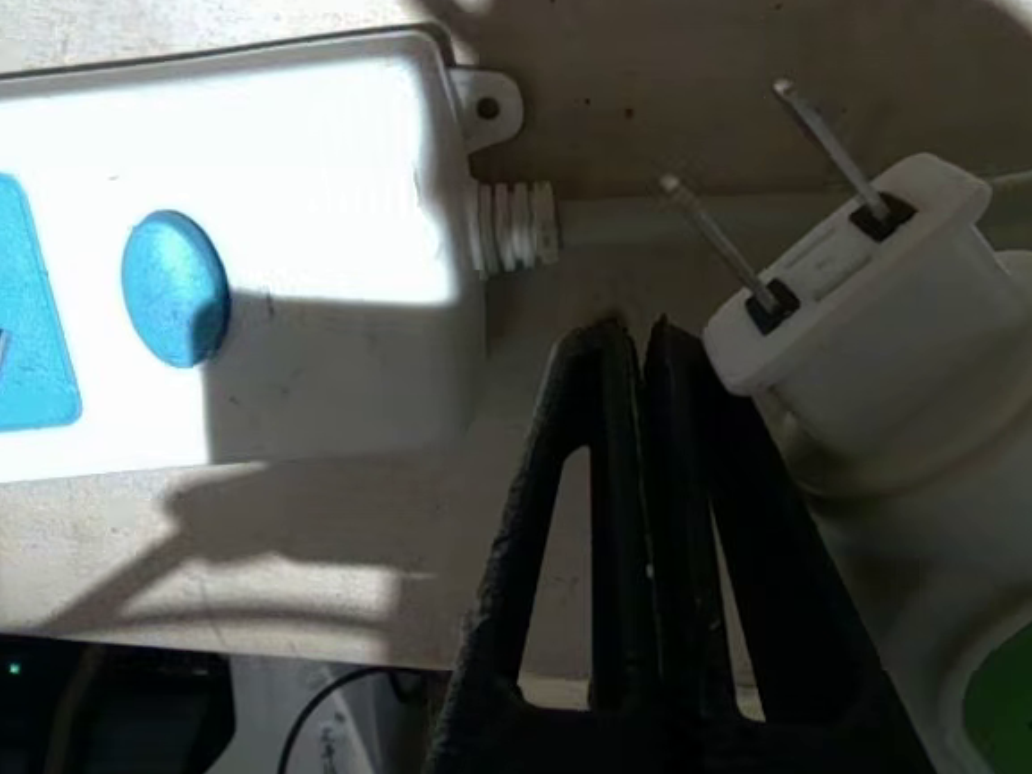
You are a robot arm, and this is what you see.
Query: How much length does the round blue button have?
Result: 2.1 cm
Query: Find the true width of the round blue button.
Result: 1.4 cm
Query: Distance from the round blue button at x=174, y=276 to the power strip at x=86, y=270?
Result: 1.2 cm
